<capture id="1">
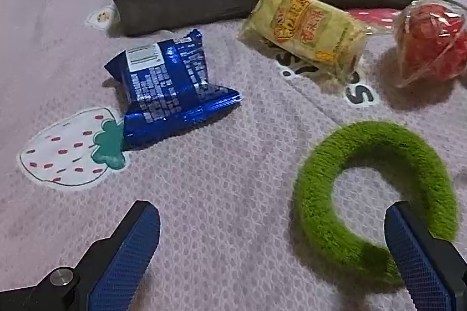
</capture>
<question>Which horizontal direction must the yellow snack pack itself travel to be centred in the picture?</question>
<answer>left</answer>
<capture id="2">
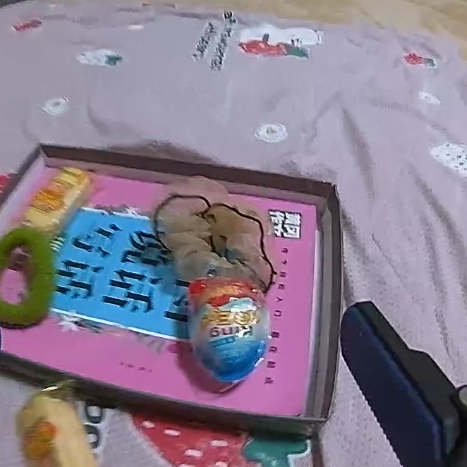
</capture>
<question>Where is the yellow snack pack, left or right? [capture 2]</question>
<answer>left</answer>
